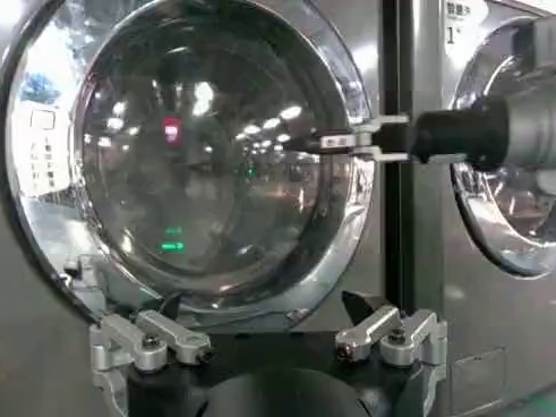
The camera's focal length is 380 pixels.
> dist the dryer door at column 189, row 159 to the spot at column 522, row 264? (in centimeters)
It comes to 78.3 cm.
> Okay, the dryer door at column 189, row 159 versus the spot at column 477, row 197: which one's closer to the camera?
It's the dryer door at column 189, row 159.
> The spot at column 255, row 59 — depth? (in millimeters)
601 mm.
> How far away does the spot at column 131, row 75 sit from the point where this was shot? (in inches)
The depth is 19.8 in.
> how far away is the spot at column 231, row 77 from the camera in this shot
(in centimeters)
Depth: 58.2 cm.
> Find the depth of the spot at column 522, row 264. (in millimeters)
Estimated at 883 mm.
